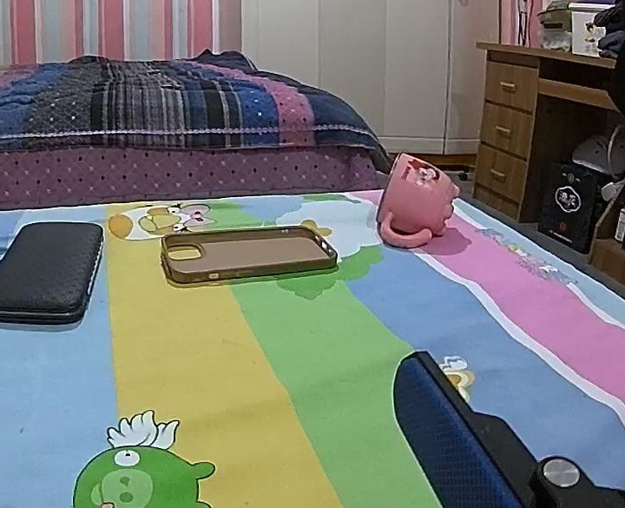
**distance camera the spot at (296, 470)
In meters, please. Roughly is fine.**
Approximately 0.25 meters.

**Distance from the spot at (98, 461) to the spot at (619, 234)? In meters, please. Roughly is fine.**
Estimated: 2.05 meters.

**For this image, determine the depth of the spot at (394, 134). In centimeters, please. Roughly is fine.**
About 291 centimeters.

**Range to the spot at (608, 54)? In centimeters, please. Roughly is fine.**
Its depth is about 165 centimeters.

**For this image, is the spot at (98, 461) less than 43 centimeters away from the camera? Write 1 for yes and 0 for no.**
1

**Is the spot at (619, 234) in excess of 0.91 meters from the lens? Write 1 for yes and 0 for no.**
1

